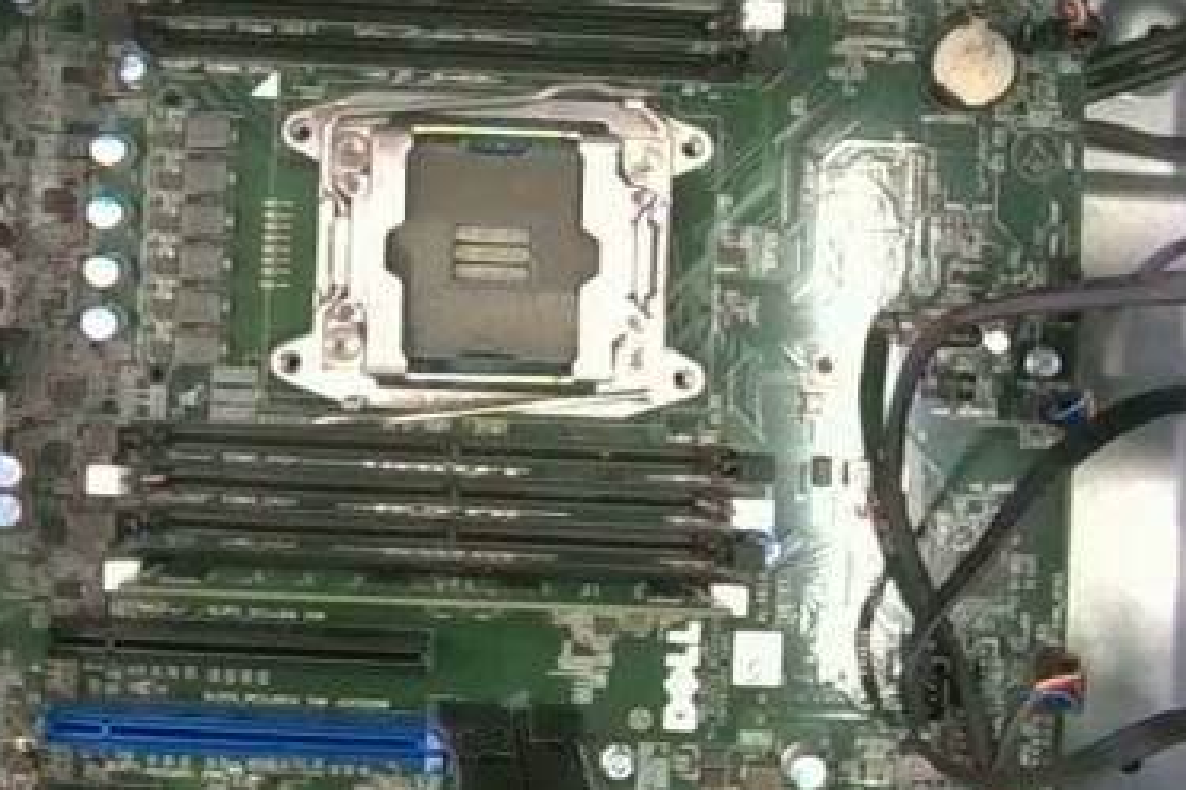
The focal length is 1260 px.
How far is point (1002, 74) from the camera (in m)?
0.30
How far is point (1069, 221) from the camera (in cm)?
30.8
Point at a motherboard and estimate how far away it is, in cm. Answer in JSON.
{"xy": [387, 262], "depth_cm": 30.4}
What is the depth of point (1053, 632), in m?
0.30
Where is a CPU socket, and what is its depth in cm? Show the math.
Pixel: (495, 230)
Opposite edges: (317, 245), (667, 255)
Apparent size = √((667 − 317)² + (255 − 245)²) = 350 px
Physical size ≈ 8.5 cm
Distance = focal length × physical size / apparent size = 1260 × 8.5 / 350 = 30.6 cm
